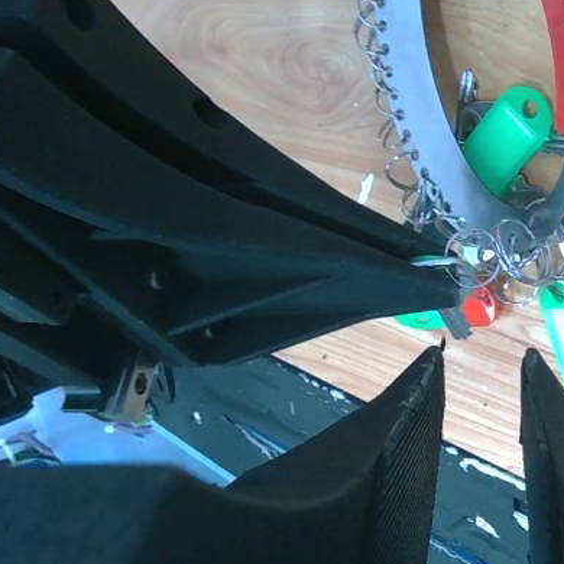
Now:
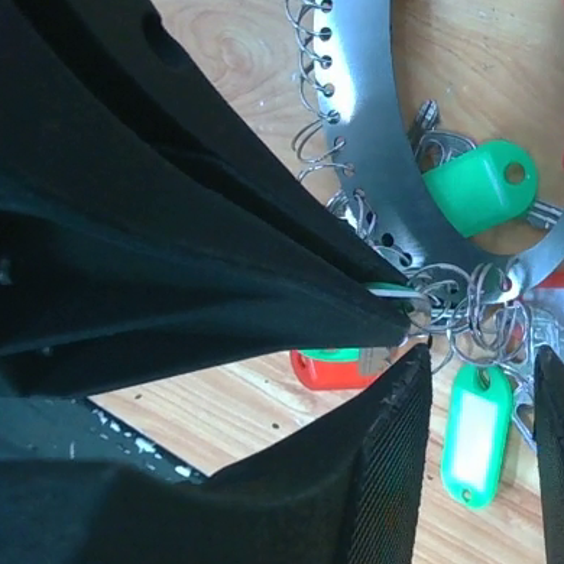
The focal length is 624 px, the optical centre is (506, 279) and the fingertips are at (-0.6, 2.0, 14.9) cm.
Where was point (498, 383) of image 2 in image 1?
out of view
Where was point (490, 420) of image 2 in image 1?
out of view
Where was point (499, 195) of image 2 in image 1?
[526, 131]
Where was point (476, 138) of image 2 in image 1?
[502, 92]
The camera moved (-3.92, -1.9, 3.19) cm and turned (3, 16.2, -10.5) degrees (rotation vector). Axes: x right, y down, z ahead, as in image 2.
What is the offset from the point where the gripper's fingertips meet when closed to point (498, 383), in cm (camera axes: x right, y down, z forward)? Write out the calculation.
Same point in image 1: out of view, so can't triangulate
Estimated depth ≈ 18.6 cm
Right of the camera = (x − centre x) × depth ÷ focal length = (498 − 506) × 18.6 ÷ 624 = -0.2 cm
Down from the camera = (y − centre y) × depth ÷ focal length = (383 − 279) × 18.6 ÷ 624 = 3.1 cm
Offset = (right, down, depth) − fingertips = (-0.2, 3.1, 18.6) − (-0.6, 2.0, 14.9) = (0.4, 1.1, 3.7) cm
Between the fingers? no
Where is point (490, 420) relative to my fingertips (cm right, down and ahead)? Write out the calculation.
Same point in image 1: out of view, so can't triangulate
Estimated depth ≈ 18.8 cm
Right of the camera = (x − centre x) × depth ÷ focal length = (490 − 506) × 18.8 ÷ 624 = -0.5 cm
Down from the camera = (y − centre y) × depth ÷ focal length = (420 − 279) × 18.8 ÷ 624 = 4.2 cm
Offset = (right, down, depth) − fingertips = (-0.5, 4.2, 18.8) − (-0.6, 2.0, 14.9) = (0.1, 2.2, 3.9) cm
Between the fingers? no
